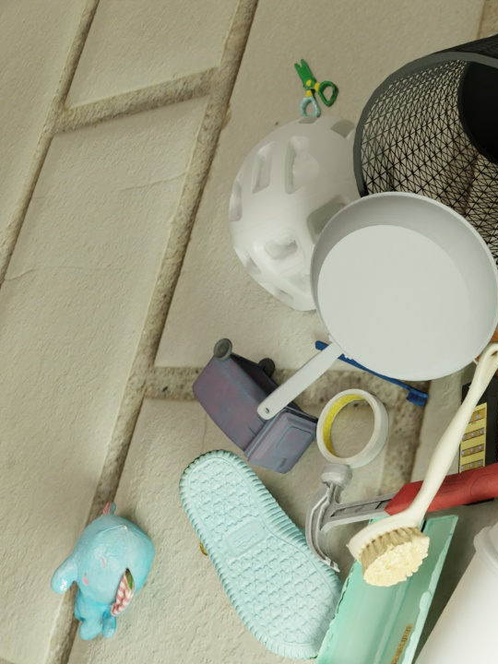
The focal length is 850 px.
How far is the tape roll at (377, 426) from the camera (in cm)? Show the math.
Edge pixels: (352, 389), (352, 468)
Physical size parallel to the image plane: about 9.5 cm
Apparent size = 468 - 389 = 79 px
Depth = focal length * physical size / apparent size = 850 * 9.5 / 79 = 102.2 cm
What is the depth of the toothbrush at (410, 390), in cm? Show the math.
Edge pixels: (314, 346), (426, 402)
Physical size parallel to the image plane: about 15.4 cm
Apparent size = sqrt((426 - 314)^2 + (402 - 346)^2) = 125 px
Depth = focal length * physical size / apparent size = 850 * 15.4 / 125 = 104.7 cm
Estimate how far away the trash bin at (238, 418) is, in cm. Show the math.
Edge pixels: (213, 348), (305, 452)
Physical size parallel to the image plane: about 17.5 cm
Apparent size = sqrt((305 - 213)^2 + (452 - 348)^2) = 139 px
Depth = focal length * physical size / apparent size = 850 * 17.5 / 139 = 107.0 cm
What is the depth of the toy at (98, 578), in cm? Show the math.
Edge pixels: (149, 537), (79, 637)
Physical size parallel to the image plane: about 16.3 cm
Apparent size = sqrt((149 - 79)^2 + (637 - 537)^2) = 122 px
Depth = focal length * physical size / apparent size = 850 * 16.3 / 122 = 113.6 cm
